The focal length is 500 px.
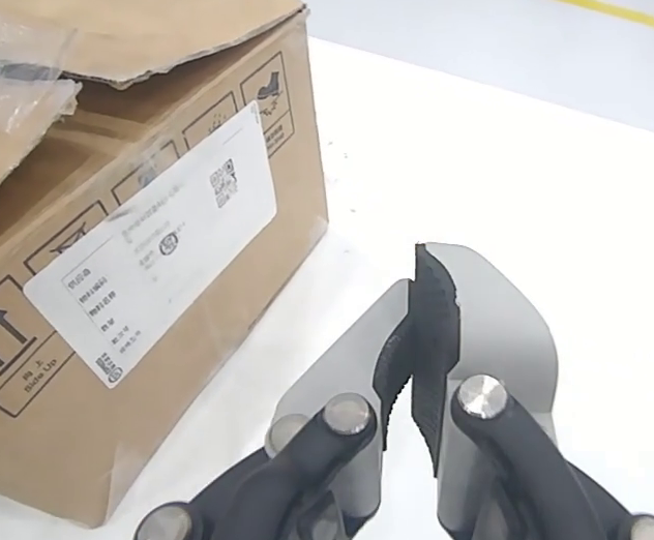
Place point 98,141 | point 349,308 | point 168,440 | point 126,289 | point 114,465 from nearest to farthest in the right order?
point 98,141 → point 126,289 → point 114,465 → point 168,440 → point 349,308

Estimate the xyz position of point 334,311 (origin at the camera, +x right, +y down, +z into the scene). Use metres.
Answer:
(0.003, 0.029, 0.336)

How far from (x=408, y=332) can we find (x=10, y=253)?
0.133 meters

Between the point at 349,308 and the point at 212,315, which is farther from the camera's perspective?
the point at 349,308

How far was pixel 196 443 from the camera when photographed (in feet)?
0.951

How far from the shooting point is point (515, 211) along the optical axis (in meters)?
0.378

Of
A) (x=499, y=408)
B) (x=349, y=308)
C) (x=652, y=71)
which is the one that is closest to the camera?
(x=499, y=408)

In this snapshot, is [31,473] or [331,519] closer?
[331,519]

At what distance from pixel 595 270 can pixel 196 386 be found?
279 mm

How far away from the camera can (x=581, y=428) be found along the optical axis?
0.271m

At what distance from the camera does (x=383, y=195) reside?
0.400m

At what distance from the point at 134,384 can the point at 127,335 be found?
3.0 centimetres

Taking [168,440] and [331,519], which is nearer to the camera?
[331,519]

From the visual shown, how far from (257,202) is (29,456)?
0.497ft

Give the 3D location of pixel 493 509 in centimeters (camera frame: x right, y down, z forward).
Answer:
(2.7, 4.0, 7.8)

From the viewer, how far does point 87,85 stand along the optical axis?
218 mm

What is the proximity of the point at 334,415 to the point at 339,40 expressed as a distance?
1.781 metres

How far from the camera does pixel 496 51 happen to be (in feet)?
5.322

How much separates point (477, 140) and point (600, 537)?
413 mm

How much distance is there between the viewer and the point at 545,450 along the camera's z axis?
7.2 centimetres

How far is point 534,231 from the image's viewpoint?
36.5 centimetres

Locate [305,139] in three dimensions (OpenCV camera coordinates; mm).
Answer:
(-14, -76, 301)

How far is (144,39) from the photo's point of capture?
0.217 meters
